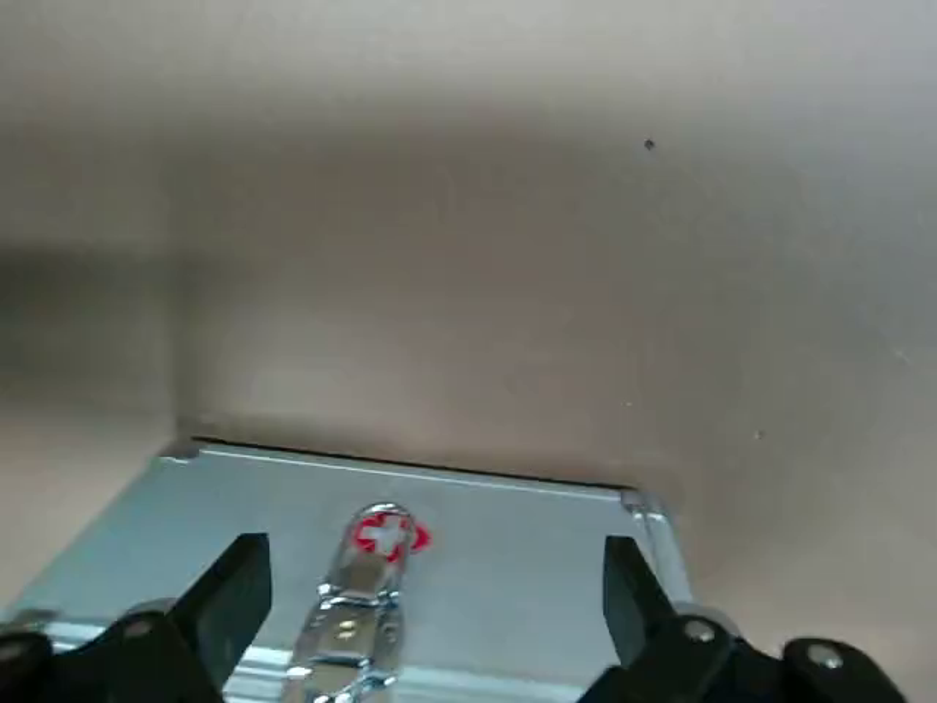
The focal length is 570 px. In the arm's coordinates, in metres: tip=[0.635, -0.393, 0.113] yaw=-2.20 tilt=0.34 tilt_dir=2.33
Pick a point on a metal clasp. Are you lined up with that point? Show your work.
Metal clasp: at (346, 652)
Going straight down, the gripper lands at: (472, 362)
Offset right in the picture ≈ -0.031 m
Offset up in the picture ≈ -0.045 m
Picture right, in the arm's axes = (cos(yaw), sin(yaw)) = (cos(-2.20), sin(-2.20)) = (-0.589, -0.808)
Picture up, in the arm's axes = (-sin(yaw), cos(yaw)) = (0.808, -0.589)
Move = offset right · picture right + offset up · picture up = -0.031 · (-0.589, -0.808) + (-0.045) · (0.808, -0.589) = (-0.018, 0.052) m
Target = tip + move = (0.635, -0.393) + (-0.018, 0.052) = (0.617, -0.341) m
Distance to move = √((-0.018)² + 0.052²) = 0.055 m
Lined up (within 0.02 m)? 0.055 ≥ 0.02, so no
